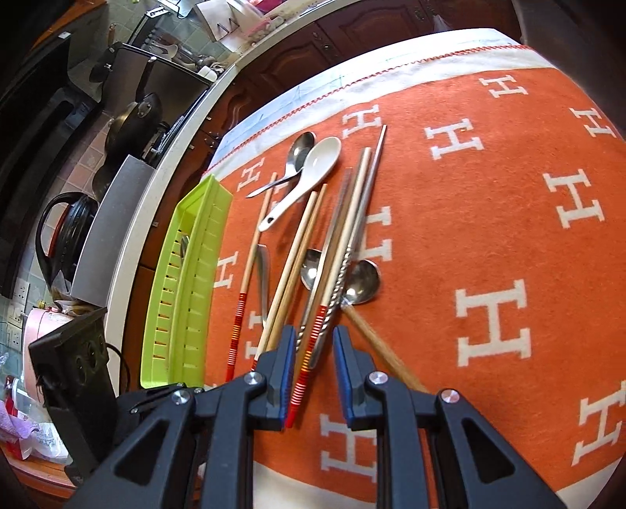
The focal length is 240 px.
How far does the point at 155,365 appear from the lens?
26.7 centimetres

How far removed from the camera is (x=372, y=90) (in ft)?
0.76

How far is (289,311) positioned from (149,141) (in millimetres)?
837

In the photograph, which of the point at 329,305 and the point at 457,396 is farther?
the point at 329,305

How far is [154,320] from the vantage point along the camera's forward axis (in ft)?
0.94

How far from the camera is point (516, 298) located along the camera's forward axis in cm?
9.9

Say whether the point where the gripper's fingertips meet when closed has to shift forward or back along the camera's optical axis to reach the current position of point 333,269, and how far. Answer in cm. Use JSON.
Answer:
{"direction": "forward", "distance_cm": 3.8}

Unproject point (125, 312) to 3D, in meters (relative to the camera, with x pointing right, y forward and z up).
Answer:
(-0.348, 0.335, -0.078)

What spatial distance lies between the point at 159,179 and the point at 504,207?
57.5cm

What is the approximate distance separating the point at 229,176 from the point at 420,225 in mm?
325

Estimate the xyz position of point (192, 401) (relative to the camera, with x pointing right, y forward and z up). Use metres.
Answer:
(-0.041, 0.065, -0.045)

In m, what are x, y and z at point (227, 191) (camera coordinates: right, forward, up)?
(-0.125, 0.318, 0.114)

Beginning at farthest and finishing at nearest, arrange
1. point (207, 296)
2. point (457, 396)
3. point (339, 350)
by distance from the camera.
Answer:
point (207, 296), point (339, 350), point (457, 396)

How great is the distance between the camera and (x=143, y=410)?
0.424ft

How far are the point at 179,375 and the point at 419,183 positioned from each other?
0.932ft

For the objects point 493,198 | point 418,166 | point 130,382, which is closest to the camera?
point 493,198

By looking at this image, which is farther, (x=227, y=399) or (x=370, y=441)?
(x=370, y=441)

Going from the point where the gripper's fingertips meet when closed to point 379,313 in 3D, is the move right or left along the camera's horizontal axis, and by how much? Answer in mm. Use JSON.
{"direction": "right", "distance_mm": 41}

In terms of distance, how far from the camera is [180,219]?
0.35 m

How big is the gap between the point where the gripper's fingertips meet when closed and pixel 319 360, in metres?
0.04

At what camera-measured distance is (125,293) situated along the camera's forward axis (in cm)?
34.2

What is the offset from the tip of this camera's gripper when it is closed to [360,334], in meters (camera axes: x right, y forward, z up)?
(0.028, 0.016, -0.004)

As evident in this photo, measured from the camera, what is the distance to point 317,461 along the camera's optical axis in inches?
5.12

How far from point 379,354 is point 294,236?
116 millimetres

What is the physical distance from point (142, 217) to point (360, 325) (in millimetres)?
468

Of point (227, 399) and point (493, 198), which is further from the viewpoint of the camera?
point (493, 198)

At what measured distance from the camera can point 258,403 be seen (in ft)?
0.23
